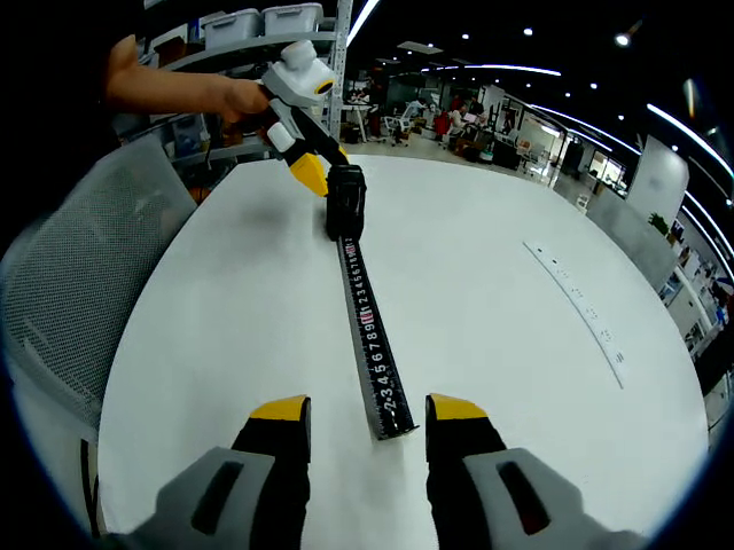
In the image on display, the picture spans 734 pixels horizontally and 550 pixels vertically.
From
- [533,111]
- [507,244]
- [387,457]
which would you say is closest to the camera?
[387,457]

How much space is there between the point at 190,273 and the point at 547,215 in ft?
2.481

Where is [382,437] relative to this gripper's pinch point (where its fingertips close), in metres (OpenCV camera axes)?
(0.003, 0.040, 0.013)

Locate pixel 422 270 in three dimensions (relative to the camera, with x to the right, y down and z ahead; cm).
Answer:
(5.8, -1.6, 27.4)

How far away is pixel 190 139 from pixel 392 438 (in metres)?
1.556

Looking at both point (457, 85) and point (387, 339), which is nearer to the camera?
point (387, 339)

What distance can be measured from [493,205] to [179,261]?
583 millimetres

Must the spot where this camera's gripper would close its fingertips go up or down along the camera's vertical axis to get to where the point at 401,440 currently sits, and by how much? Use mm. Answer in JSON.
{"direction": "down", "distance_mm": 46}

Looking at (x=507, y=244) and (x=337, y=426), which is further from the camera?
(x=507, y=244)

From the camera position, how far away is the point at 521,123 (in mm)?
3893

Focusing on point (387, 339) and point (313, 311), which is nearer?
point (387, 339)

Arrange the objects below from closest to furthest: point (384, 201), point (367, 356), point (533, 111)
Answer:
point (367, 356), point (384, 201), point (533, 111)

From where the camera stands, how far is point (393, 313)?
0.226 metres

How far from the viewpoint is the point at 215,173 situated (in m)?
1.336

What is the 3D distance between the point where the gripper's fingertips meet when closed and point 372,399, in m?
0.034

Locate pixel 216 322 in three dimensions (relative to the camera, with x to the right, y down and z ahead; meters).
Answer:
(-0.147, 0.036, 0.194)

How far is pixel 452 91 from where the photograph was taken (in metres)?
4.187

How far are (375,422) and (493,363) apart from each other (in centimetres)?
11.9

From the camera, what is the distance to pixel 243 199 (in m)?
0.380

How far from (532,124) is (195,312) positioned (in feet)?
21.118

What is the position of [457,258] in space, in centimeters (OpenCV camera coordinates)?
(11.0, -3.4, 30.0)

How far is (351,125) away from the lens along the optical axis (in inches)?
143.61

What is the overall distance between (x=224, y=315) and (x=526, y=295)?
34.6cm

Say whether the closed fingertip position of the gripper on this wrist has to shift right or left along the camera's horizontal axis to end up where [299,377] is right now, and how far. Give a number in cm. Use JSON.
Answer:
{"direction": "left", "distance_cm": 5.9}

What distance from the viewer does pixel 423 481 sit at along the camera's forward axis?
4.71 inches

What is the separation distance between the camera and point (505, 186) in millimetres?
607

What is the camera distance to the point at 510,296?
0.850 ft
